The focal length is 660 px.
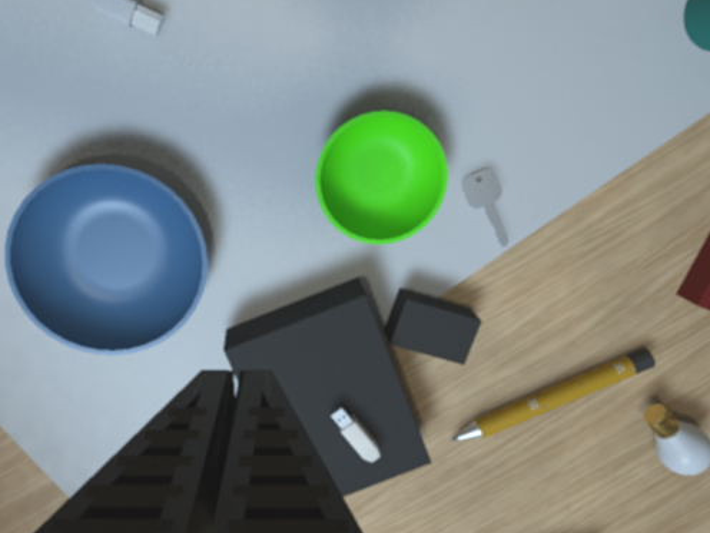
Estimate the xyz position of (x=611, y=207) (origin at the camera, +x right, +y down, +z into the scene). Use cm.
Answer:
(16.7, -3.9, 44.2)

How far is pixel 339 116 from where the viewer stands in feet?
1.308

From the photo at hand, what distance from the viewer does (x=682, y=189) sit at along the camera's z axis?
1.460ft

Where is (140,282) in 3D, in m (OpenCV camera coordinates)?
(-0.136, 0.010, 0.407)

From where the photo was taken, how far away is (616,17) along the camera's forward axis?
406mm

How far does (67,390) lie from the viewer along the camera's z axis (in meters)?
0.424

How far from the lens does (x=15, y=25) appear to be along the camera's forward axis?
357mm

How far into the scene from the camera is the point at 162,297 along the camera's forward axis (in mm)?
407

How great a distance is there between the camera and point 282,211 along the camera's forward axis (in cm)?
41.1

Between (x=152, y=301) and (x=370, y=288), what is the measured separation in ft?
0.460

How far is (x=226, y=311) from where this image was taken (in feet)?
1.392
